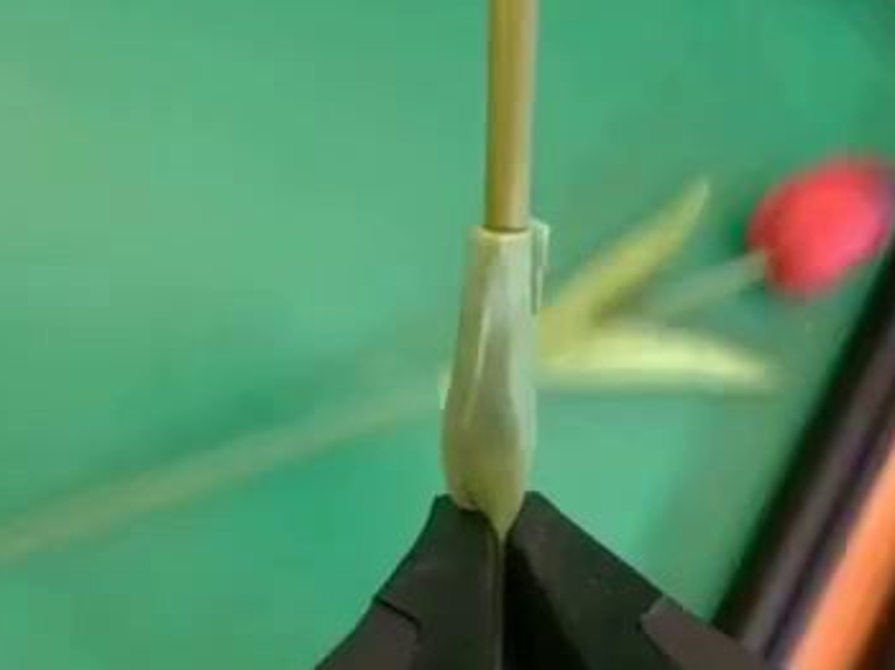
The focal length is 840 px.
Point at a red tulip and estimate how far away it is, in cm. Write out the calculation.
Pixel: (824, 218)
Opposite edges: (798, 175), (858, 261)
Size in pixels = √((858 - 798)² + (261 - 175)²) = 105 px
Actual size ≈ 3.4 cm
Distance = focal length × actual size / size in pixels = 840 × 3.4 / 105 = 27.2 cm
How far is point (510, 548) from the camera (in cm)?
8.9
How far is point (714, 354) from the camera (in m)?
0.280
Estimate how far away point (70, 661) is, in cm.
25.8
